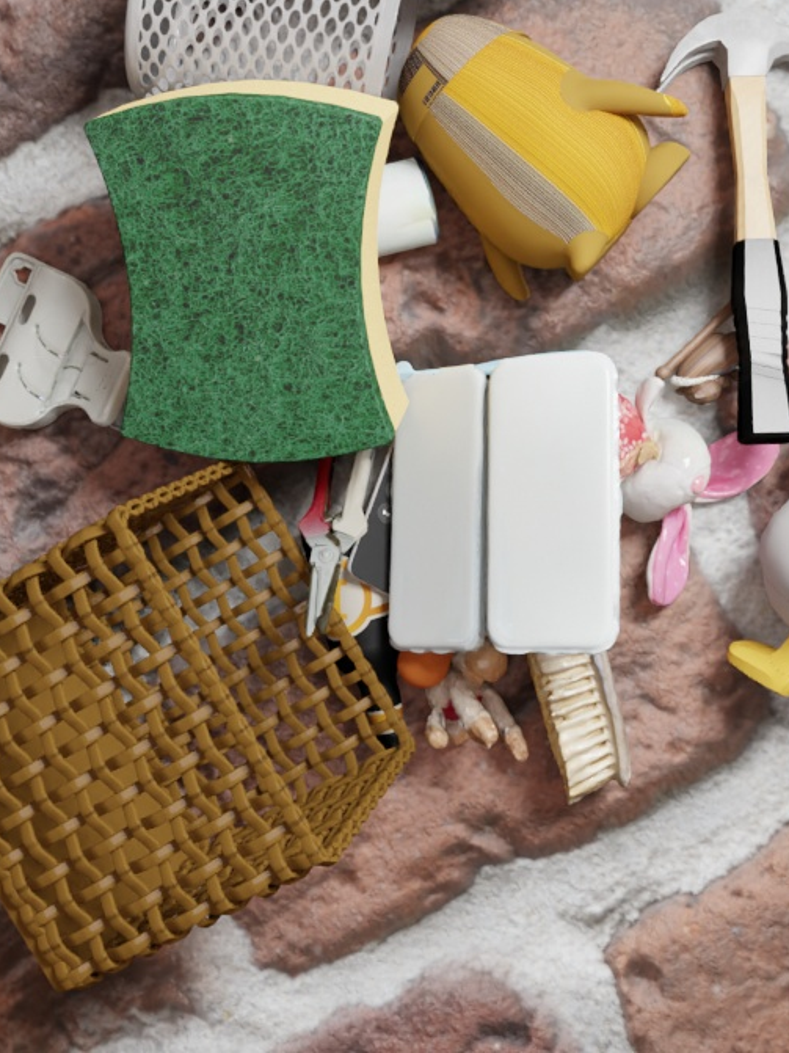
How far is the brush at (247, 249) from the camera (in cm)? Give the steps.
Opposite edges: (249, 82), (249, 463)
True span parallel to the image plane ≈ 26.2 cm
Span in pixels = 463 - 82 = 381 px
Focal length ≈ 1440 px
Distance = focal length * true span / span in pixels = 1440 * 26.2 / 381 = 99.0 cm
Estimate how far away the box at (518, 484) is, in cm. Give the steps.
Opposite edges: (512, 356), (512, 655)
True span parallel to the image plane ≈ 20.9 cm
Span in pixels = 655 - 356 = 299 px
Distance = focal length * true span / span in pixels = 1440 * 20.9 / 299 = 100.7 cm
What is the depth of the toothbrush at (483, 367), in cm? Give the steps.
Opposite edges: (396, 365), (596, 354)
True span parallel to the image plane ≈ 15.4 cm
Span in pixels = sqrt((596 - 396)^2 + (365 - 354)^2) = 200 px
Distance = focal length * true span / span in pixels = 1440 * 15.4 / 200 = 110.9 cm
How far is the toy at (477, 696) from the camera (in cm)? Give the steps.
Opposite edges: (486, 645), (486, 747)
True span parallel to the image plane ≈ 7.7 cm
Span in pixels = 747 - 645 = 102 px
Distance = focal length * true span / span in pixels = 1440 * 7.7 / 102 = 108.7 cm
